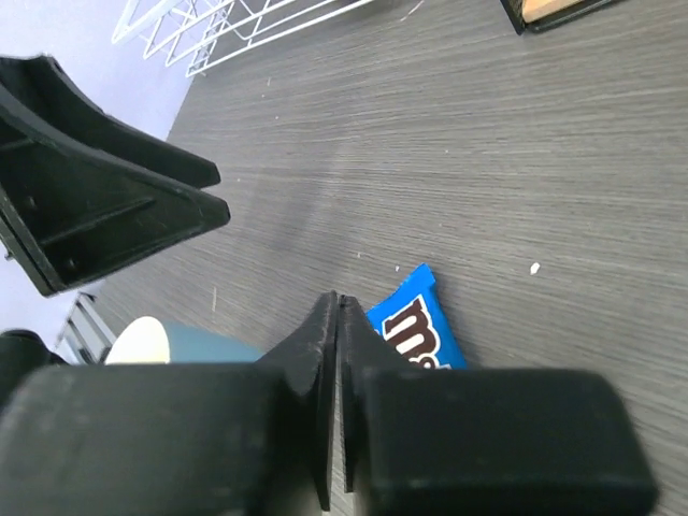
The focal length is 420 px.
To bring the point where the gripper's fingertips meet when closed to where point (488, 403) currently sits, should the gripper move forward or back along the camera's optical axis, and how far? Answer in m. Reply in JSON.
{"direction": "back", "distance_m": 0.117}

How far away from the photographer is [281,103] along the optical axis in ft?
1.376

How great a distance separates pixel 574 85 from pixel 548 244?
0.288 ft

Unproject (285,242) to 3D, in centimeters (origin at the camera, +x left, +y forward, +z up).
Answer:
(4.8, 33.8, 1.2)

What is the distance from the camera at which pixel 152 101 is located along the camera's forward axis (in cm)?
63.6

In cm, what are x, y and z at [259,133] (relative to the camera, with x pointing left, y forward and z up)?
(8.8, 43.0, 12.6)

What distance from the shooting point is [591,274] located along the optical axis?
181 mm

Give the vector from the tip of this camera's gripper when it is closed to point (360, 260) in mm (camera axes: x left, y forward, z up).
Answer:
(-13, 126, 16)

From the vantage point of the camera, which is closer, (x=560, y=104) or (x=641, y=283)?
(x=641, y=283)

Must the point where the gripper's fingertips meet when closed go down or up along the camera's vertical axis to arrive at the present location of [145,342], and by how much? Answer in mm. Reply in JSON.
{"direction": "down", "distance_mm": 28}

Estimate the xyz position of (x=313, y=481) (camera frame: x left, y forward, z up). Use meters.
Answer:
(0.005, 0.068, -0.037)

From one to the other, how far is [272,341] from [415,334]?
0.135 meters

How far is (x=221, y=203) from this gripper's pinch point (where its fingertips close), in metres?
0.094

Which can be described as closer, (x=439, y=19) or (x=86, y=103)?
(x=86, y=103)

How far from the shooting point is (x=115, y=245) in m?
0.196

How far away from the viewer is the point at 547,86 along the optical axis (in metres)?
0.226

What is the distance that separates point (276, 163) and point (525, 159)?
0.761 ft

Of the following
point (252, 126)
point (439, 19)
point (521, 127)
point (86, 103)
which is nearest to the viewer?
point (521, 127)

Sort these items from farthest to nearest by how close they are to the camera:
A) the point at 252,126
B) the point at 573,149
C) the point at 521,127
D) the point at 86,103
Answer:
the point at 252,126 > the point at 86,103 > the point at 521,127 > the point at 573,149

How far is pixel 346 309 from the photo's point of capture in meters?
0.125

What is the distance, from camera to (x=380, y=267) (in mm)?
263

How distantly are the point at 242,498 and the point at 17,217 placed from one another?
0.185 m

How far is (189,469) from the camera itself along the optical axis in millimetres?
30

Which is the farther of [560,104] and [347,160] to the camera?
[347,160]

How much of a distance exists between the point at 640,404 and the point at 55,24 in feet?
2.371

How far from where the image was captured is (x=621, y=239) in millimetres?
178

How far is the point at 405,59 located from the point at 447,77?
0.051 meters
